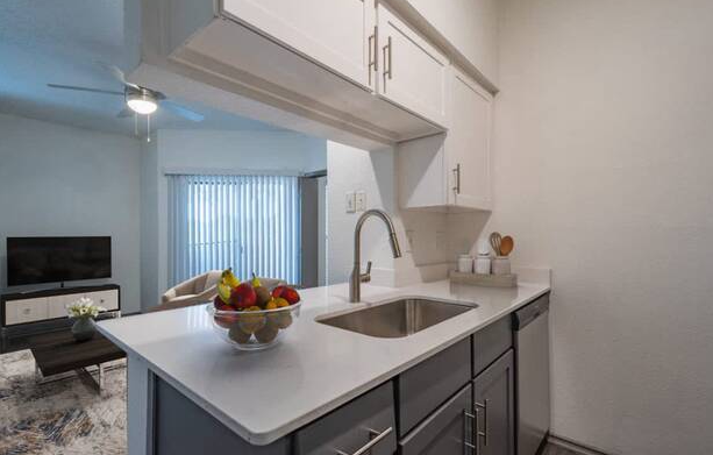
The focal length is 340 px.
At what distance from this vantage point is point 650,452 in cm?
155

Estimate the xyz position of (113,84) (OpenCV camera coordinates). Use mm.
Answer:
(-2291, -1348, 3265)

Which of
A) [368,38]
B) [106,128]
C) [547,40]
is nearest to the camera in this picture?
[368,38]

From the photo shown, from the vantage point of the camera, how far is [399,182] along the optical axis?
5.98ft

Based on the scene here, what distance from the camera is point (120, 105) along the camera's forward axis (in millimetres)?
3753

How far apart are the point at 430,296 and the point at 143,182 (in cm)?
492

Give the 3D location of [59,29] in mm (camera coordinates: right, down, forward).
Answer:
(-2025, -1350, 2374)

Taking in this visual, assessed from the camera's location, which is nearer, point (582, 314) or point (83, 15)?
point (582, 314)

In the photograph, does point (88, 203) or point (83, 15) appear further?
point (88, 203)

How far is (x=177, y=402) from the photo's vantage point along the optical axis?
725 millimetres

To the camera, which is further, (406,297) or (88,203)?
(88,203)

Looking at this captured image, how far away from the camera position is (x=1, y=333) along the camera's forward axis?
12.3 ft

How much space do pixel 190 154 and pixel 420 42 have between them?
4.09 metres

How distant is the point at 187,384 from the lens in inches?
24.5

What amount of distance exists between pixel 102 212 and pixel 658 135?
583cm

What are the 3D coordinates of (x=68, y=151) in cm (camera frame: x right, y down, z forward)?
(-374, -98, 448)

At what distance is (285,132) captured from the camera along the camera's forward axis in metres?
4.91

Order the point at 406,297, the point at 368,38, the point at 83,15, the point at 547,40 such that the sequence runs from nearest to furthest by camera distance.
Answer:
the point at 368,38 → the point at 406,297 → the point at 547,40 → the point at 83,15

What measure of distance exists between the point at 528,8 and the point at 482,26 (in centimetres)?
37

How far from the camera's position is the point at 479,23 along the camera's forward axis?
1829 mm

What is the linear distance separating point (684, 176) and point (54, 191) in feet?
19.8

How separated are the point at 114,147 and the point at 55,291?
2.03 metres

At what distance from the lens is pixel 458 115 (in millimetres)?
1735
